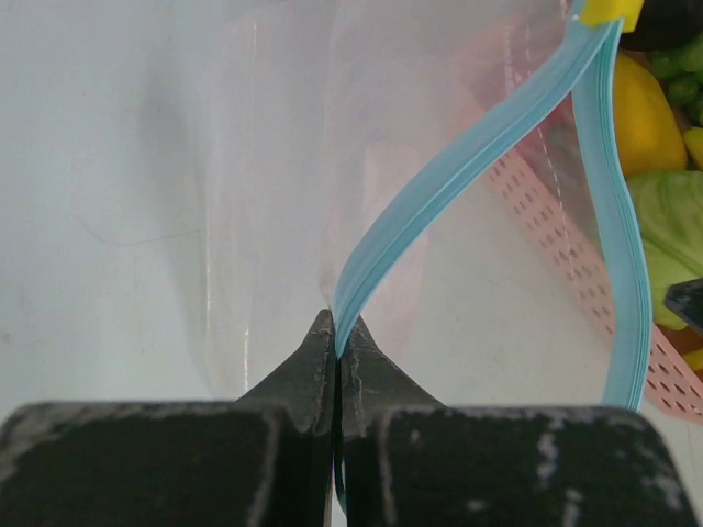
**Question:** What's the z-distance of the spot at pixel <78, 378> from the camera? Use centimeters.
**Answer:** 35.4

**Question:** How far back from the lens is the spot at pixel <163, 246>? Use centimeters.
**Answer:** 37.1

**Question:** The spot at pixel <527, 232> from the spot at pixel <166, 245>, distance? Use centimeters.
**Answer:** 28.1

